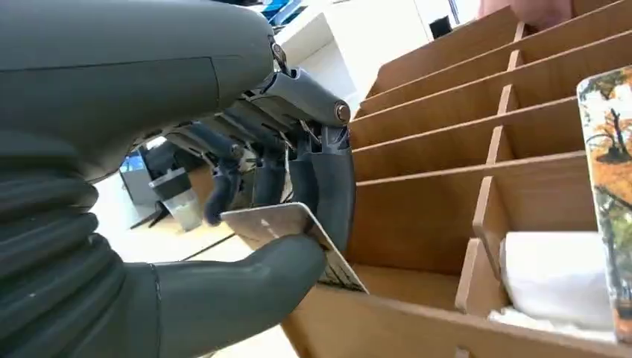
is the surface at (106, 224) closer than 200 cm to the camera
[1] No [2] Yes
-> [2] Yes
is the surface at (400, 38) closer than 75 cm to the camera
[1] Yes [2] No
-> [1] Yes
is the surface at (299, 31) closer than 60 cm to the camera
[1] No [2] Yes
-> [2] Yes
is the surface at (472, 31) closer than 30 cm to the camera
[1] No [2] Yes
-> [2] Yes
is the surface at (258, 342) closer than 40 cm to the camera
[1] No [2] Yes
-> [2] Yes
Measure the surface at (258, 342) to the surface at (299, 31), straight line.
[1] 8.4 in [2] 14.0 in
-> [2] 14.0 in
